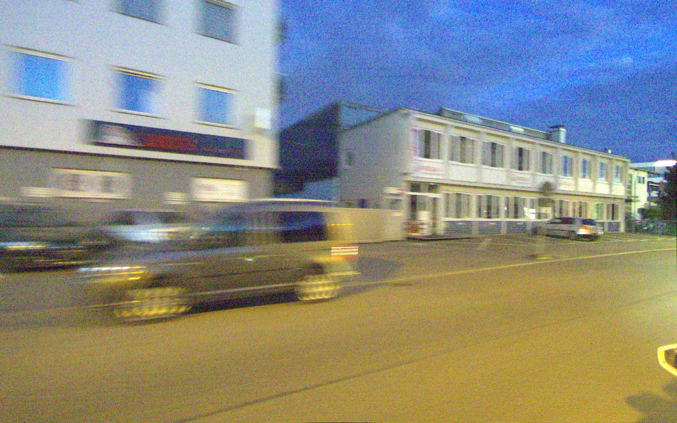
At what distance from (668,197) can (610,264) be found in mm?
38033

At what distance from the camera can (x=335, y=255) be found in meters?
6.57

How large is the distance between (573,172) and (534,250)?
57.0 feet

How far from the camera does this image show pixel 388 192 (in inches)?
790

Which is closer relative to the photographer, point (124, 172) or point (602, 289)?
point (602, 289)

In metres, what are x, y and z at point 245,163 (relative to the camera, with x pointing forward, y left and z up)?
(14.34, 3.97, 2.02)

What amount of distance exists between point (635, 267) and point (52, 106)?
19.3m

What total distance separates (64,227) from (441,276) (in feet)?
30.9

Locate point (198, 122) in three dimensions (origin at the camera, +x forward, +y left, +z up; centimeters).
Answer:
(1341, 551, 338)

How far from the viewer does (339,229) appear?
6675 millimetres

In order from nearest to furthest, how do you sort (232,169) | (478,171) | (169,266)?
(169,266) → (232,169) → (478,171)

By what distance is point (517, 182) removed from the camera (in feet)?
79.5

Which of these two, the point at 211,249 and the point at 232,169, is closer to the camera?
the point at 211,249

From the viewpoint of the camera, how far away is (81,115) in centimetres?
1151

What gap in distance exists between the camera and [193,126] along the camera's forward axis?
43.6 ft

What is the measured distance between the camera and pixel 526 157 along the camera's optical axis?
2537 centimetres

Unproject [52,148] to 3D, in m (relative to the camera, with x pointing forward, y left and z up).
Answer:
(11.33, 9.44, 2.05)

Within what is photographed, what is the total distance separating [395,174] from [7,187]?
16004 mm

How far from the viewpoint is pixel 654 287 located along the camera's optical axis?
7.81m

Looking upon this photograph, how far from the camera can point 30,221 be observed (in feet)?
28.7

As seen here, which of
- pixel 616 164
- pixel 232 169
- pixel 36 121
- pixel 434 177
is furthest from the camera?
pixel 616 164

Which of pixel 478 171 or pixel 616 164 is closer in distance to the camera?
pixel 478 171

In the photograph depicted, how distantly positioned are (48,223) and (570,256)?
17268mm
